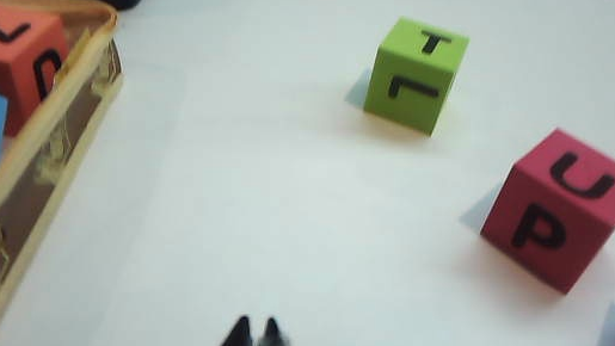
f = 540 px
For this image, determine the depth of the red block.
Options: 0.621 meters | 0.257 meters | 0.399 meters | 0.165 meters
Answer: 0.257 meters
The red block — real length?
Options: 0.071 meters | 0.045 meters
Answer: 0.071 meters
